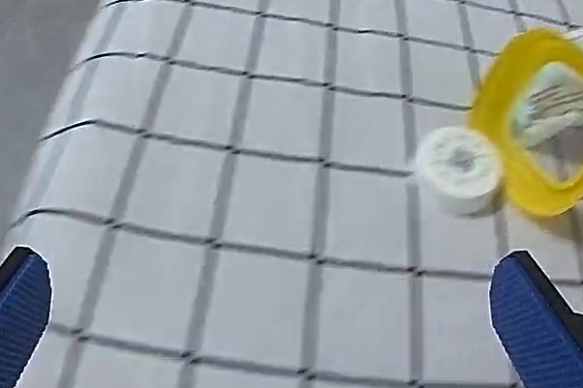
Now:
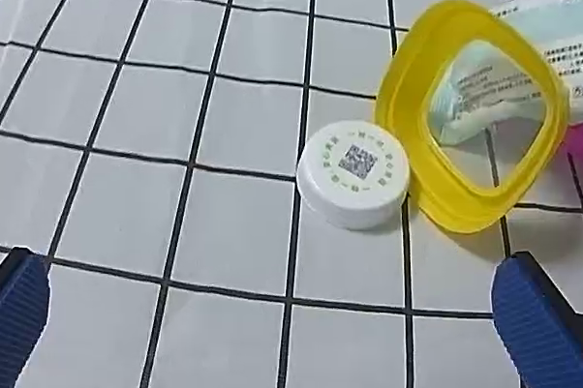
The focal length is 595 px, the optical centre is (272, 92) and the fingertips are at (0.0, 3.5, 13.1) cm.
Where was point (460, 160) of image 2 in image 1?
[537, 159]
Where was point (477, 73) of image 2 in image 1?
[549, 88]
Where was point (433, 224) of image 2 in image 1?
[519, 210]
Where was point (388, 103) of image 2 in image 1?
[482, 112]
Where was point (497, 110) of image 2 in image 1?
[566, 119]
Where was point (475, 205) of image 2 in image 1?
[550, 195]
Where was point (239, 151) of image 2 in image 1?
[359, 151]
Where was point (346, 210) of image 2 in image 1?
[455, 199]
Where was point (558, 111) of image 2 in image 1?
out of view
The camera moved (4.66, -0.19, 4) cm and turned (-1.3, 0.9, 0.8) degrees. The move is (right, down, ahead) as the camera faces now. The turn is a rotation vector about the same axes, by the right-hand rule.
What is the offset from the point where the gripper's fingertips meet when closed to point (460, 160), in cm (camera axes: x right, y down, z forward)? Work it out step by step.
Same point in image 1: (537, 159)
Lens distortion: too large to triangulate
Depth ≈ 22.3 cm
Right of the camera ≈ 7.3 cm
Down from the camera ≈ 2.6 cm
From the fingertips = (right, down, depth) - fingertips = (7.3, 2.6, 22.3) - (0.0, 3.5, 13.1) = (7.3, -0.9, 9.2) cm
Between the fingers? no
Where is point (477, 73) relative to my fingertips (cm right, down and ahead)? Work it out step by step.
Same point in image 1: (549, 88)
Lens distortion: too large to triangulate
Depth ≈ 21.8 cm
Right of the camera ≈ 7.9 cm
Down from the camera ≈ -0.7 cm
From the fingertips = (right, down, depth) - fingertips = (7.9, -0.7, 21.8) - (0.0, 3.5, 13.1) = (7.9, -4.2, 8.7) cm
Between the fingers? no
